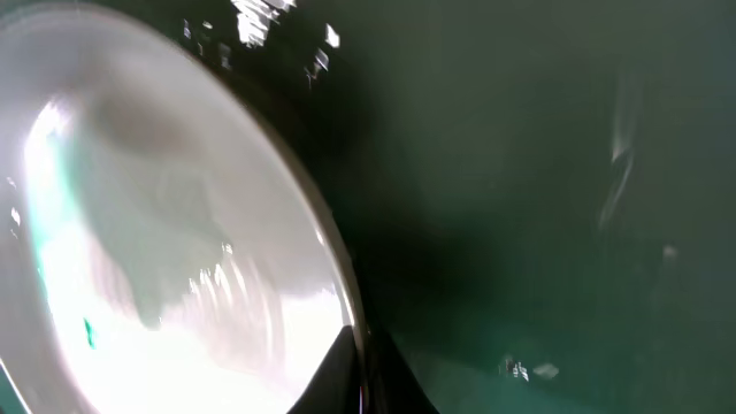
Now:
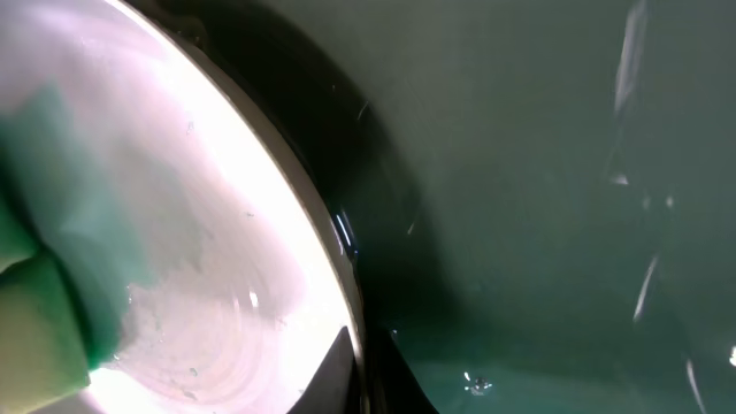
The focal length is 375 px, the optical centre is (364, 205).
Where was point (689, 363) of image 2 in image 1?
out of view
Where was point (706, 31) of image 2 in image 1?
out of view
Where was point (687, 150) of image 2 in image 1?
out of view
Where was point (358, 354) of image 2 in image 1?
on the gripper
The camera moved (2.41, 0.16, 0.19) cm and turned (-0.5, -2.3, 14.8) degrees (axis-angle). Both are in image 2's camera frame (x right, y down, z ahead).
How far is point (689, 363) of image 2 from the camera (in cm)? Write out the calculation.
In image 1: out of view, so can't triangulate
Estimated depth ≈ 7.4 cm
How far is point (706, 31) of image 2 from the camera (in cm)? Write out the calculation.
In image 1: out of view, so can't triangulate
Estimated depth ≈ 5.7 cm
